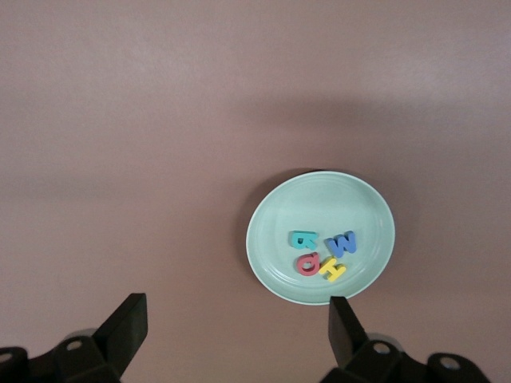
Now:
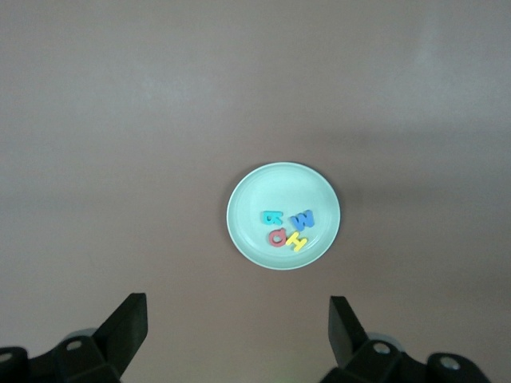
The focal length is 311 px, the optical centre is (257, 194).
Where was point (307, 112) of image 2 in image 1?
[363, 104]
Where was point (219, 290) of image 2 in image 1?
[228, 325]
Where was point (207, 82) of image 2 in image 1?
[227, 53]
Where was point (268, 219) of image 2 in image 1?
[299, 241]
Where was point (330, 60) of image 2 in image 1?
[402, 31]
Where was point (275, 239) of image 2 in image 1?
[305, 266]
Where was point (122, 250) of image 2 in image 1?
[103, 276]
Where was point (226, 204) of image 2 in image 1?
[244, 221]
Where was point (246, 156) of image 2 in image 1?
[275, 159]
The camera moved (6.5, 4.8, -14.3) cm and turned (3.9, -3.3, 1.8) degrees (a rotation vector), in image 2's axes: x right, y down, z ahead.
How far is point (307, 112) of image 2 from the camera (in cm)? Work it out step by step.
Match in image 1: (363, 104)
Lens distortion: small
With the camera's turn undone = (363, 104) rotated by (-3.9, 3.3, -1.8) degrees = (379, 121)
Disparity in x = 379 - 307 = 72 px
Pixels from centre = 379 - 257 = 122 px
Depth = (focal length * move right - pixels from centre * move ahead) / disparity = (311 * 6.5 - 122 * (-14.3)) / 72 = (2021.5 - (-1744.6)) / 72 = 3766.1 / 72 = 52.3 cm
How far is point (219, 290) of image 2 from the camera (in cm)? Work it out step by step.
Match in image 1: (228, 325)
Lens distortion: small
With the camera's turn undone = (228, 325) rotated by (-3.9, 3.3, -1.8) degrees = (250, 351)
Disparity in y = 351 - 290 = 61 px
Pixels from centre = 351 - 194 = 157 px
Depth = (focal length * move down - pixels from centre * move ahead) / disparity = (311 * 4.8 - 157 * (-14.3)) / 61 = (1492.8 - (-2245.1)) / 61 = 3737.9 / 61 = 61.3 cm
